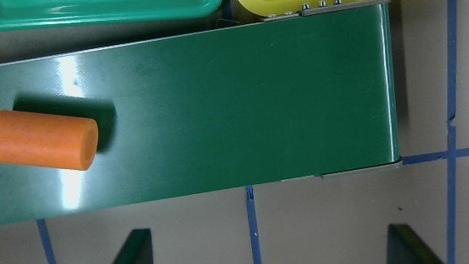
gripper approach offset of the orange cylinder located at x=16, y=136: 0.17 meters
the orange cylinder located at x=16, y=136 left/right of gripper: Left
